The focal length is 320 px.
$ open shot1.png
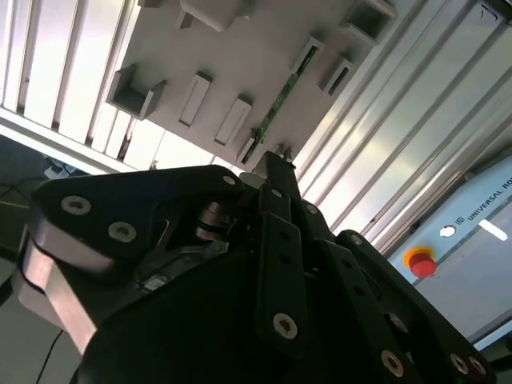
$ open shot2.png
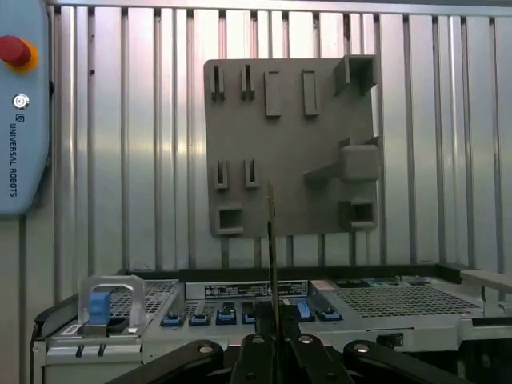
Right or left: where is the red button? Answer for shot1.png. right
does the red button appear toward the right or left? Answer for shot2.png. left
